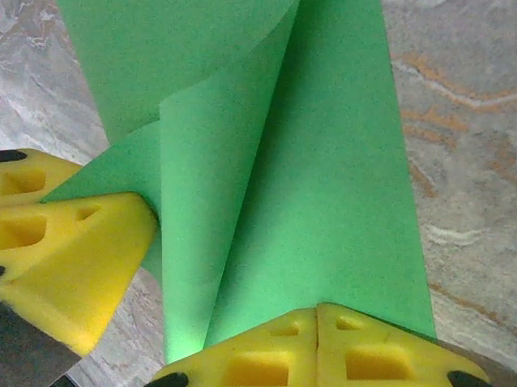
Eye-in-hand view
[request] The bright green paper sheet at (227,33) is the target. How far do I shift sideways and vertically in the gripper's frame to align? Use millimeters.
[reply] 18mm to the left, 61mm up
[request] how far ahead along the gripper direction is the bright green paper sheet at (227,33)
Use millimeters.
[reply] 17mm
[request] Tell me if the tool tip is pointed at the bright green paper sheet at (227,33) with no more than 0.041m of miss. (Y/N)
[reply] N
